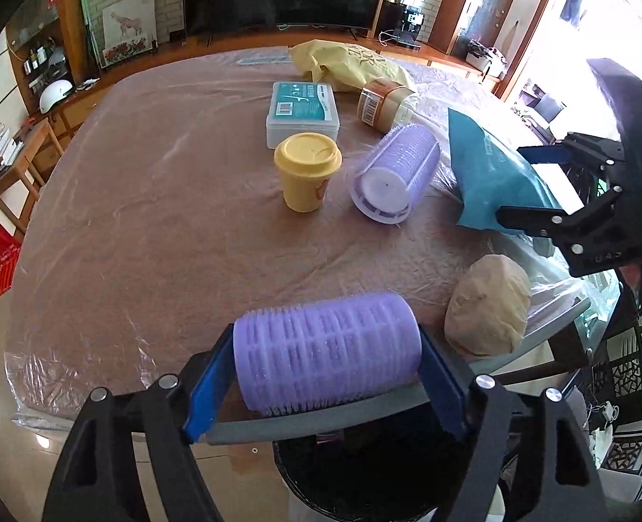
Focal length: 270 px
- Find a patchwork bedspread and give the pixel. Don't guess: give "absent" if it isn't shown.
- absent
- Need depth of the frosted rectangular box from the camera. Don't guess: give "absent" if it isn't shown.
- 176 mm
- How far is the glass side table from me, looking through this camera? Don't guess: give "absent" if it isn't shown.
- absent
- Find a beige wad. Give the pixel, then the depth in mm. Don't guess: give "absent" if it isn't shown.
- <487, 310>, 100 mm
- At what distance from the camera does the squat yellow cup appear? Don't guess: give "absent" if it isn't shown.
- 127 mm
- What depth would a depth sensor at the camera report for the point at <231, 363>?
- 96 mm
